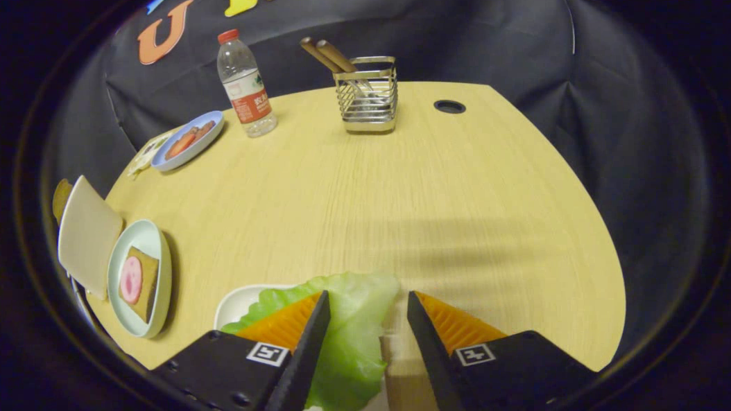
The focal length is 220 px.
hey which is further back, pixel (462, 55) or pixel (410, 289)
Pixel (462, 55).
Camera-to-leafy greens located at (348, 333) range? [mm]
Approx. 119 millimetres.
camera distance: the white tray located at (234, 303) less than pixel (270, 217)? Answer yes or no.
Yes.
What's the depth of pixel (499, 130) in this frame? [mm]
Approx. 290 millimetres.
